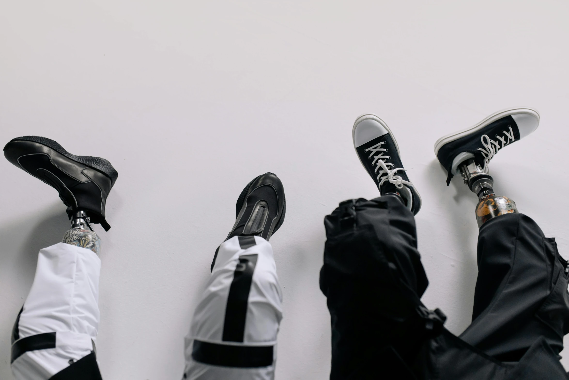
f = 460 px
Could a parallel gripper set to 22 centimeters close around the black high-top sneaker at (383, 159)? Yes or no? yes
How wide is the black leather shoe at (258, 209) from the gripper's point of view? Tell me briefly. About 11.9 centimeters across.
please estimate depth for the tattoo-print prosthetic cover at (493, 208)
Tell me briefly. The camera is 103.1 centimeters from the tattoo-print prosthetic cover at (493, 208).
Estimate the distance that separates the black high-top sneaker at (383, 159) and the white shoelace at (384, 167). Tell me briefly. 3.2 centimeters or so.
